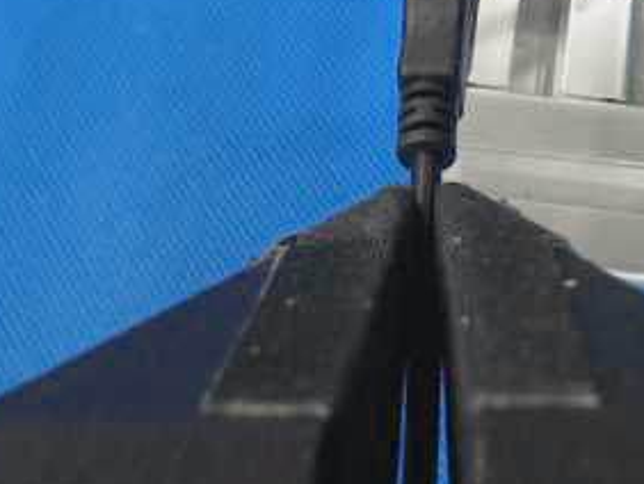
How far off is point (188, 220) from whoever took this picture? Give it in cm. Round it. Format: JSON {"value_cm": 25}
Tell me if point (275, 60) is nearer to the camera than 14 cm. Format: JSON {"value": false}
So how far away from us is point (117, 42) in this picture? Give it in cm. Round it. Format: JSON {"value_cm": 27}
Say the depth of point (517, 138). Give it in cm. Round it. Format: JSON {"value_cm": 22}
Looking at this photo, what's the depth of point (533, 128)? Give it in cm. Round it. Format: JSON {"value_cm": 22}
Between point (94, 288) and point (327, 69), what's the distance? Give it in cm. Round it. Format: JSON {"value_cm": 6}
